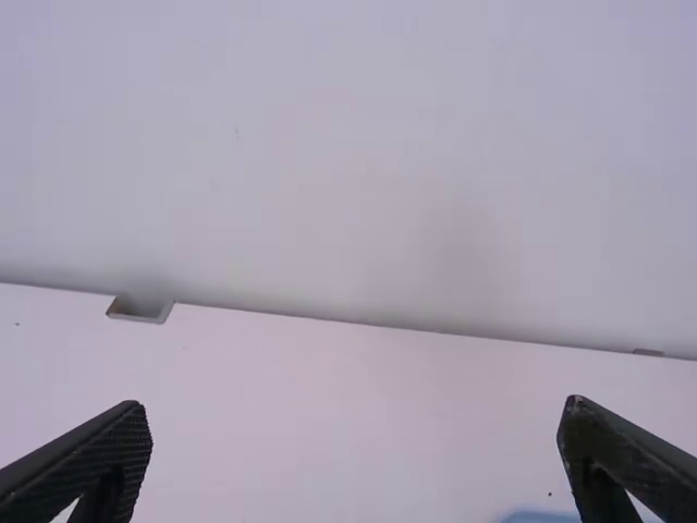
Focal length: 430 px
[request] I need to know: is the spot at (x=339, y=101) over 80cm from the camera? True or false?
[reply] False
